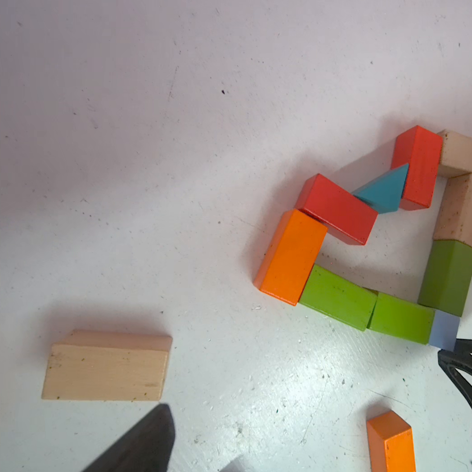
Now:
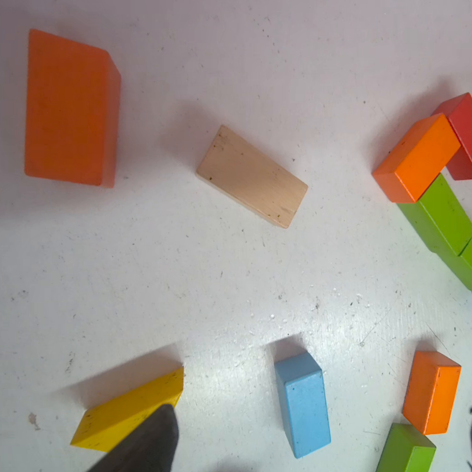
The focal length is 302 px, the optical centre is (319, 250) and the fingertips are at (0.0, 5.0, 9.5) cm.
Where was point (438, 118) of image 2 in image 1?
[292, 215]
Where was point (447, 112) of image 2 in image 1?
[300, 203]
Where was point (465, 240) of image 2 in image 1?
[369, 310]
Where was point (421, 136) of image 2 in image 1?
[279, 240]
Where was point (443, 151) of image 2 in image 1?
[310, 242]
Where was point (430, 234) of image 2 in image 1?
[331, 318]
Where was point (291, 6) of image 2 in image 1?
[104, 175]
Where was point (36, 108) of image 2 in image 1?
out of view
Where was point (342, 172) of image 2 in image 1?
[220, 296]
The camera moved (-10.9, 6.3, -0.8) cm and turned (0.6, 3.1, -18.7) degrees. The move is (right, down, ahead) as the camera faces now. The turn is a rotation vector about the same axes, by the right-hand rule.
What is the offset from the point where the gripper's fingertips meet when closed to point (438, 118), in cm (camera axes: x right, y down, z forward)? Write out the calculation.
Same point in image 1: (292, 215)
Lens distortion: small
With the camera's turn undone = (292, 215) rotated by (-0.6, -3.1, 18.7) degrees = (288, 208)
Parallax in x = 288 - 438 = -150 px
Pixels from centre = 288 - 319 = -31 px
Depth = (focal length × move right - pixels from centre × move ahead) / parallax = (302 × (-10.9) - (-31) × (-0.8)) / (-150) = (-3291.8 - 24.8) / (-150) = -3316.6 / (-150) = 22.1 cm
Right of the camera ≈ 8.7 cm
Down from the camera ≈ -9.1 cm
Offset = (right, down, depth) - fingertips = (8.7, -9.1, 22.1) - (0.0, 5.0, 9.5) = (8.7, -14.1, 12.6) cm
Between the fingers? no
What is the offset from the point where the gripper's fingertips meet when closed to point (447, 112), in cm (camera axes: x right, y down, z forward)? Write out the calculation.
Same point in image 1: (300, 203)
Lens distortion: small
With the camera's turn undone = (300, 203) rotated by (-0.6, -3.1, 18.7) degrees = (299, 200)
Parallax in x = 299 - 447 = -148 px
Pixels from centre = 299 - 319 = -20 px
Depth = (focal length × move right - pixels from centre × move ahead) / parallax = (302 × (-10.9) - (-20) × (-0.8)) / (-148) = (-3291.8 - 16) / (-148) = -3307.8 / (-148) = 22.4 cm
Right of the camera ≈ 9.5 cm
Down from the camera ≈ -9.6 cm
Offset = (right, down, depth) - fingertips = (9.5, -9.6, 22.4) - (0.0, 5.0, 9.5) = (9.5, -14.6, 12.9) cm
Between the fingers? no
